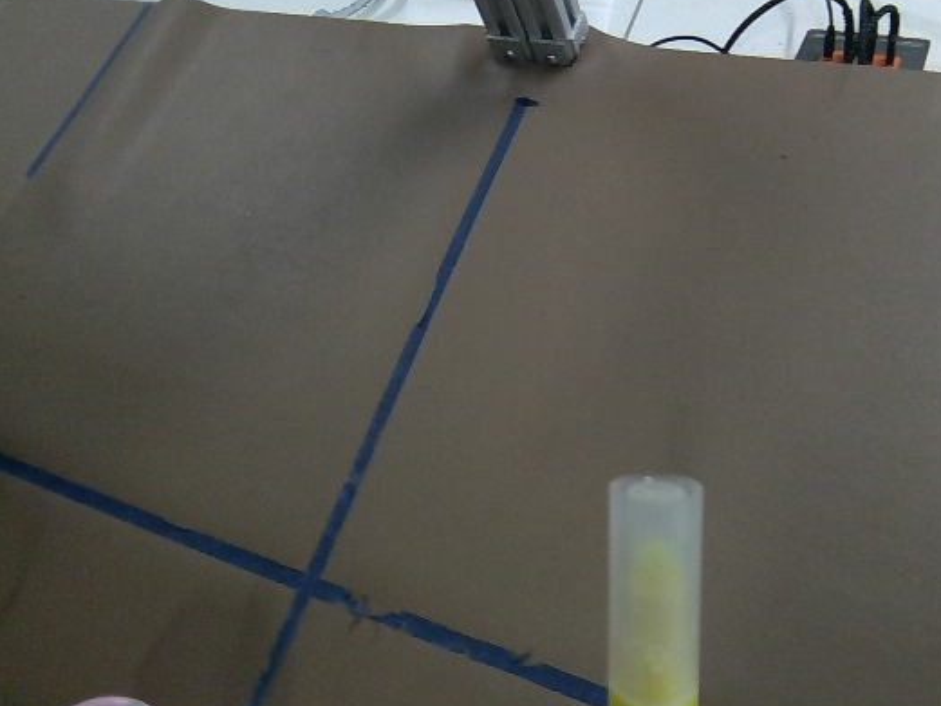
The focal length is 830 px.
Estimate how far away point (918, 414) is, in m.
0.422
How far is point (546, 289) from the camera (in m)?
0.509
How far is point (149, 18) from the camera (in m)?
0.732
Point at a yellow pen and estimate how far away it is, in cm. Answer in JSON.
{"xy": [654, 510], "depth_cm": 14.5}
